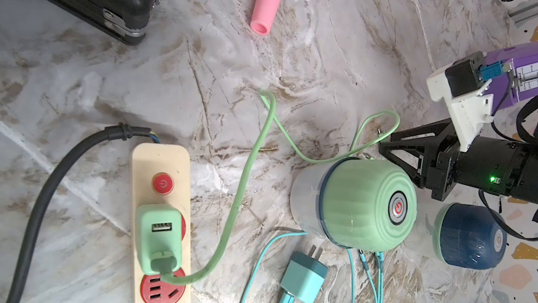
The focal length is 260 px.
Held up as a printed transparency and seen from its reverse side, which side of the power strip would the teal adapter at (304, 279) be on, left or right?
left
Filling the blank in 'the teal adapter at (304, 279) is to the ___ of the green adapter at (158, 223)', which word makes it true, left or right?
right
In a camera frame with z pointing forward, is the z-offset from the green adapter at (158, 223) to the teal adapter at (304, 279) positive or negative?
positive
